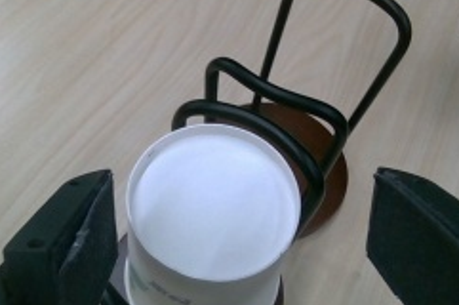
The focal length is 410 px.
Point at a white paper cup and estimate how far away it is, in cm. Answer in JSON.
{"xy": [214, 191], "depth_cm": 13.9}
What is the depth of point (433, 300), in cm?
7.6
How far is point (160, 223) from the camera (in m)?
0.132
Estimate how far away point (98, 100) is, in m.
0.319
